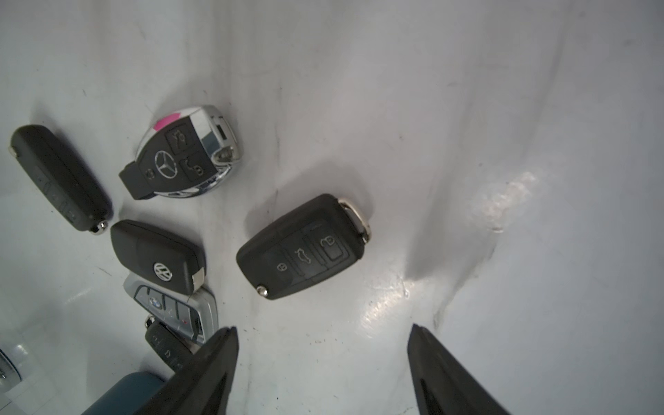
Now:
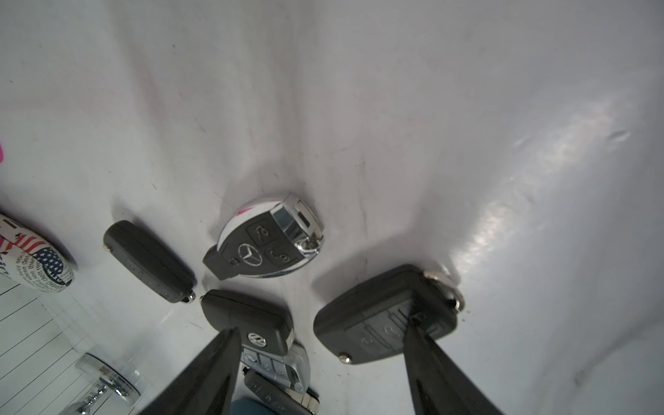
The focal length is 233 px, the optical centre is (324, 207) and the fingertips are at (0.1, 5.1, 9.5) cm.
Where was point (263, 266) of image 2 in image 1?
[177, 179]
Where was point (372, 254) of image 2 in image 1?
[283, 186]
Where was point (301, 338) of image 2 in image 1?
[212, 284]
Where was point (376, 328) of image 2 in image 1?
[291, 251]
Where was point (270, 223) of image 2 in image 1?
[188, 129]
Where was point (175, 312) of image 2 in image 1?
[84, 253]
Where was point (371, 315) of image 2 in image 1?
[286, 236]
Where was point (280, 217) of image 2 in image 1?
[199, 123]
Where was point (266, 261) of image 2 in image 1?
[180, 173]
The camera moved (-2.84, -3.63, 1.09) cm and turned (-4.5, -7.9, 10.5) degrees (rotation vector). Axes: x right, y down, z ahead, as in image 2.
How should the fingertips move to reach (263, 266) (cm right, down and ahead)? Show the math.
In image 1: (177, 179)
Lens distortion: small
Corrected for the turn = (177, 179) rotated by (4.5, 7.9, -10.5) degrees = (214, 186)
Shift in y = 186 - 266 = -80 px
Pixels from centre = 186 - 207 = -21 px
Depth = (focal length * move down - pixels from centre * move ahead) / shift = (233 * (-3.63) - (-21) * 1.09) / (-80) = (-845.79 - (-22.89)) / (-80) = -822.9 / (-80) = 10.3 cm
Right of the camera = (x - centre x) * depth / focal length = (263 - 324) * 10.3 / 233 = -2.7 cm
Down from the camera = (y - centre y) * depth / focal length = (266 - 207) * 10.3 / 233 = 2.6 cm
From the fingertips = (right, down, depth) - fingertips = (-2.7, 2.6, 10.3) - (0.1, 5.1, 9.5) = (-2.8, -2.5, 0.8) cm
If I closed now, would that point be between the fingertips? no
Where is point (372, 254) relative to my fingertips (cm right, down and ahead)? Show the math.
In image 1: (283, 186)
Lens distortion: small
Corrected for the turn = (283, 186) rotated by (4.5, 7.9, -10.5) degrees = (310, 173)
Shift in y = 173 - 254 = -81 px
Pixels from centre = 173 - 207 = -34 px
Depth = (focal length * move down - pixels from centre * move ahead) / shift = (233 * (-3.63) - (-34) * 1.09) / (-81) = (-845.79 - (-37.06)) / (-81) = -808.73 / (-81) = 10.0 cm
Right of the camera = (x - centre x) * depth / focal length = (372 - 324) * 10.0 / 233 = 2.1 cm
Down from the camera = (y - centre y) * depth / focal length = (254 - 207) * 10.0 / 233 = 2.0 cm
From the fingertips = (right, down, depth) - fingertips = (2.1, 2.0, 10.0) - (0.1, 5.1, 9.5) = (2.0, -3.1, 0.5) cm
If I closed now, would that point be between the fingertips? no
